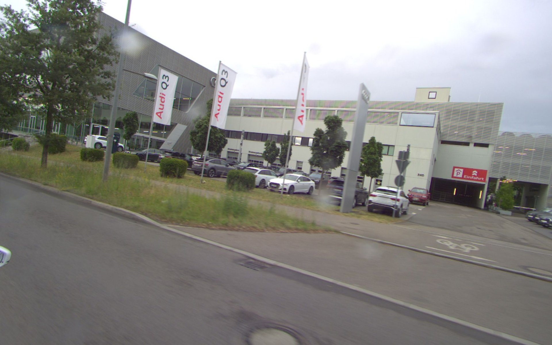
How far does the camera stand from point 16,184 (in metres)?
11.2

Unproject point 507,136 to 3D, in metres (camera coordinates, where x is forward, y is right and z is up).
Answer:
(46.72, 37.92, 6.84)

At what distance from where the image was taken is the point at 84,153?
2567 cm

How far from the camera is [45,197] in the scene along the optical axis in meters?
9.15

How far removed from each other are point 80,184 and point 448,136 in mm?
55999

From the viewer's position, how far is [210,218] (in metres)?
7.89

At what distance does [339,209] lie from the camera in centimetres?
1458

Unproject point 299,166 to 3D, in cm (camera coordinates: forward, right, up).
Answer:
(5058, 395, 245)

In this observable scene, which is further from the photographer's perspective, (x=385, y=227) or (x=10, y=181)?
(x=10, y=181)

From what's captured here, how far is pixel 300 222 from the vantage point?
861 centimetres

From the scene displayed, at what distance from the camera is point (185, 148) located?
2307 inches

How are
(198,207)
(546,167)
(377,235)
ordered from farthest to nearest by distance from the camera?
1. (546,167)
2. (198,207)
3. (377,235)

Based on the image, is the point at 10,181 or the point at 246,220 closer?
the point at 246,220

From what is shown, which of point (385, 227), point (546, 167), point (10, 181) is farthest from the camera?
point (546, 167)

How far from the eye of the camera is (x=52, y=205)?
791 cm

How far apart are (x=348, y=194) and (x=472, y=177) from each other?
1836 inches

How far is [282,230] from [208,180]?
48.2ft

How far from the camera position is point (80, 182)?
1096cm

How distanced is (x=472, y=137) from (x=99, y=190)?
5656 cm

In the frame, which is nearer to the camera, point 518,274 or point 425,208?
point 518,274

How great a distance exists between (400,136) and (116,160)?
3685cm

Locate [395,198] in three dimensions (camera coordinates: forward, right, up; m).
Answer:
(15.72, 6.53, -0.96)

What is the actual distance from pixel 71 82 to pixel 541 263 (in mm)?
18732
